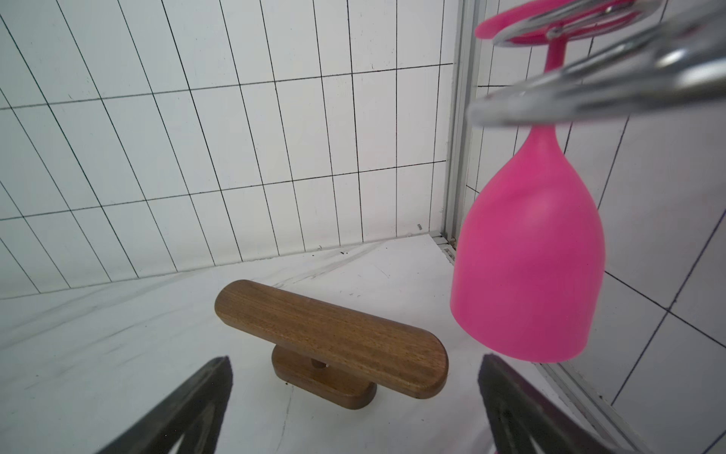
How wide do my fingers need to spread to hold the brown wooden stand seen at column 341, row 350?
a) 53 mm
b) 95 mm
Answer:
b) 95 mm
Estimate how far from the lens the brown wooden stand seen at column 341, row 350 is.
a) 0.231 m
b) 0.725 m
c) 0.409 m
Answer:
a) 0.231 m
